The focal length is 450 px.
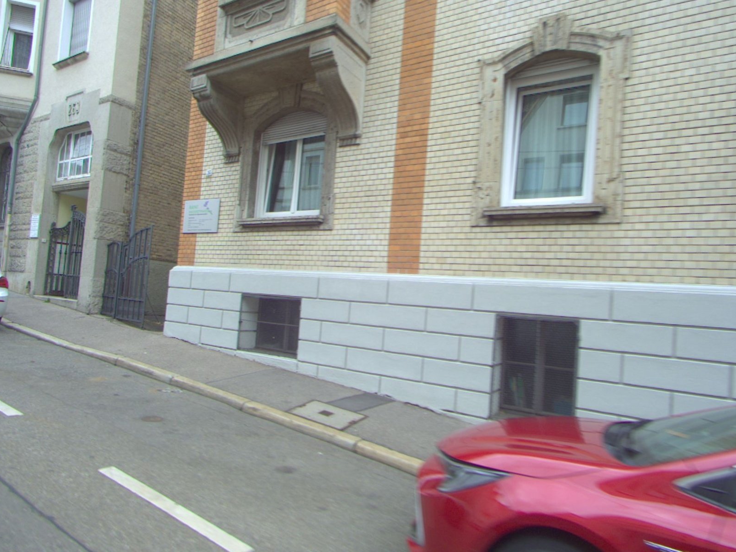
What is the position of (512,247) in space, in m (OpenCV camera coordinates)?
(1.75, -0.33, 5.44)

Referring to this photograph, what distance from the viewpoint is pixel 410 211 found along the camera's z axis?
6.22m

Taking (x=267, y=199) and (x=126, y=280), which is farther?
(x=126, y=280)

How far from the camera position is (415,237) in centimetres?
614

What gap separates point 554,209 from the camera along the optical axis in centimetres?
513

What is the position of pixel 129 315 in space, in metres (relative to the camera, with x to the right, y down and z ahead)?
(-5.26, 0.85, 10.17)

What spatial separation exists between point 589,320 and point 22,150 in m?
15.0

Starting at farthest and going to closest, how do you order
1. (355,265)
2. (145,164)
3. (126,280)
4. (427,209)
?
(145,164), (126,280), (355,265), (427,209)

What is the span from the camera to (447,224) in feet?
19.4

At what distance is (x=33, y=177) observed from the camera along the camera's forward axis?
12.5 metres

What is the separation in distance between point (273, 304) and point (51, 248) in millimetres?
8448

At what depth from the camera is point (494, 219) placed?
18.3 feet

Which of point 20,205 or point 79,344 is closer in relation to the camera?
point 79,344

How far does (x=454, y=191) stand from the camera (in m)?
5.92

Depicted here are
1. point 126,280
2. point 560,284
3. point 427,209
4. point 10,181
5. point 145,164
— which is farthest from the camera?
point 10,181

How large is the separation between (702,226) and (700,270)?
429 millimetres

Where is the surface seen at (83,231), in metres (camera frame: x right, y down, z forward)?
(-7.96, -1.20, 12.95)

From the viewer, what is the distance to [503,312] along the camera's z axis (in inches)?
210

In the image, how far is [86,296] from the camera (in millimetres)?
10576

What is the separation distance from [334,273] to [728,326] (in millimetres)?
4735

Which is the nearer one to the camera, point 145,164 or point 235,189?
point 235,189

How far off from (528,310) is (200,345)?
5.78 metres

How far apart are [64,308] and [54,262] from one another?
222cm
